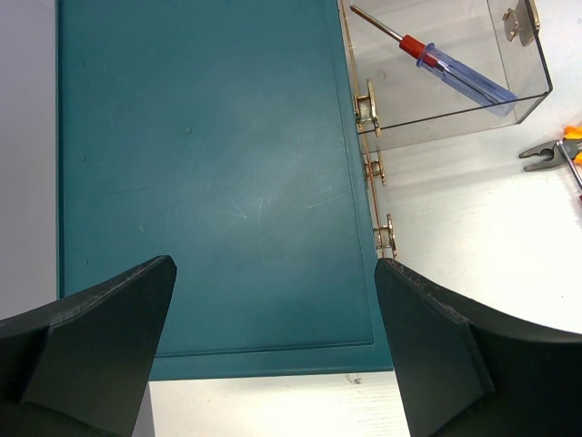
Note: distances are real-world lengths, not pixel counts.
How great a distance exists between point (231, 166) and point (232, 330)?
4.10 inches

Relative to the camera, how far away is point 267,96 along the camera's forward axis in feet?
0.763

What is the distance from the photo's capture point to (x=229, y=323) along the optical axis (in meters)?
0.218

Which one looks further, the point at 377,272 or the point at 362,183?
the point at 362,183

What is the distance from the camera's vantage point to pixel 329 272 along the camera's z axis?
8.01 inches

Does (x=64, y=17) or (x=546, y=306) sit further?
(x=546, y=306)

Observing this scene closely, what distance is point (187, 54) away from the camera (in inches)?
10.13

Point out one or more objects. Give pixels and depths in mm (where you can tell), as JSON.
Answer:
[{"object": "clear drawer", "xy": [409, 105]}, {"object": "chest", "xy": [209, 182], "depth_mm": 237}]

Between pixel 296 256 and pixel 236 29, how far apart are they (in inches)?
6.48

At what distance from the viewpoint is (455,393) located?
81 mm

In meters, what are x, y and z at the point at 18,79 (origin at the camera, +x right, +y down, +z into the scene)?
(-0.348, -0.187, 0.454)

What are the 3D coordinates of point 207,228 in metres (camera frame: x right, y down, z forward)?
(-0.052, 0.003, 0.232)

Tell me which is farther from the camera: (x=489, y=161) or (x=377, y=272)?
(x=489, y=161)

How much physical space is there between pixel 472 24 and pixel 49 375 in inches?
20.49

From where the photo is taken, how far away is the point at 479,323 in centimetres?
7.7

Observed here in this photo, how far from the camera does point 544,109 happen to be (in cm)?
38.9

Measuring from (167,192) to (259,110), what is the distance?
84mm

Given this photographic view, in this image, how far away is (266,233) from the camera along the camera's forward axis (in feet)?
0.719
